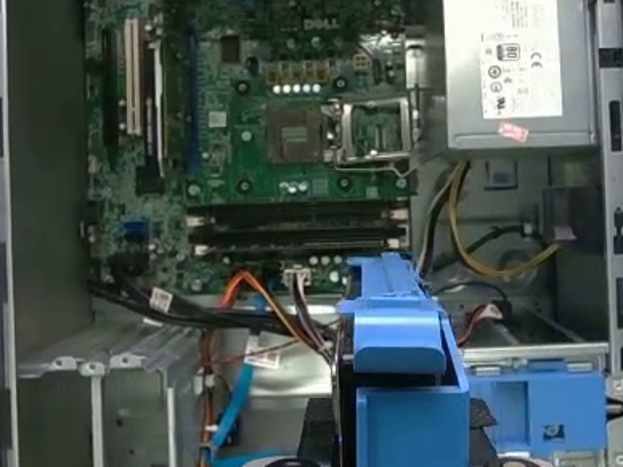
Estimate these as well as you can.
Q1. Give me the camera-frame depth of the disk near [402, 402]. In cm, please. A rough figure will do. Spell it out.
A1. twelve centimetres

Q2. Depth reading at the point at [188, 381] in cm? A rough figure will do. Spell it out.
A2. forty centimetres

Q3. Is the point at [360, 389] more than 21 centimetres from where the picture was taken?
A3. no

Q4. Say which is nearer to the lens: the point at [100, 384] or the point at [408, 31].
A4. the point at [100, 384]

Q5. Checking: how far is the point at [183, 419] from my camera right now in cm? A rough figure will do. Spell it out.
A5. thirty-nine centimetres

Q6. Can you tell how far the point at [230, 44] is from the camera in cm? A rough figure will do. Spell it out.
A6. forty-eight centimetres

